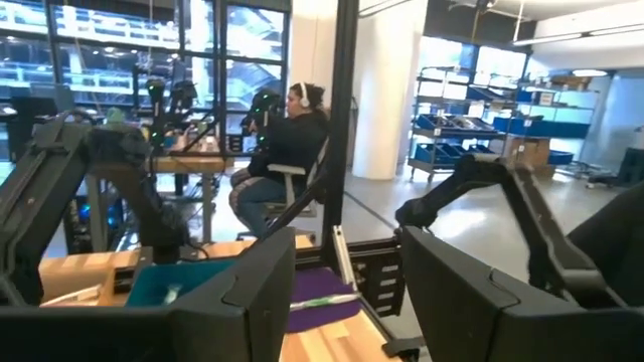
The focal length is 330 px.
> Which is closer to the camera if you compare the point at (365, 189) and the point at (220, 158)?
the point at (220, 158)
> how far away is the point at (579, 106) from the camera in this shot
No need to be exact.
17 ft
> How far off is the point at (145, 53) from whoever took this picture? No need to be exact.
12 ft
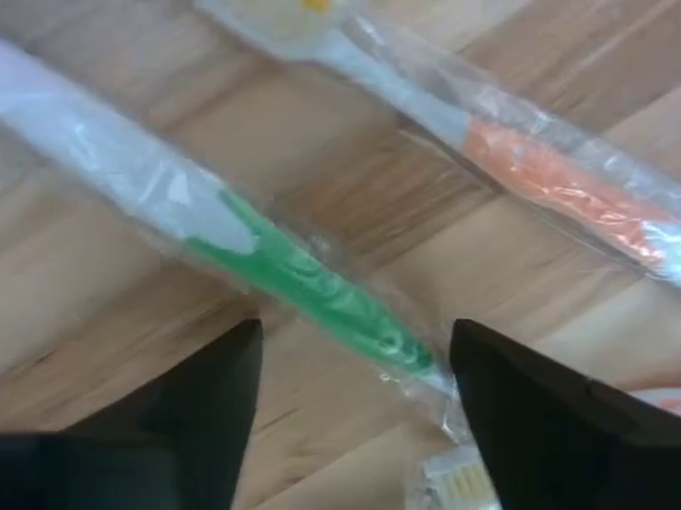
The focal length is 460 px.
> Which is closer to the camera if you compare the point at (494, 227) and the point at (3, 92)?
the point at (3, 92)
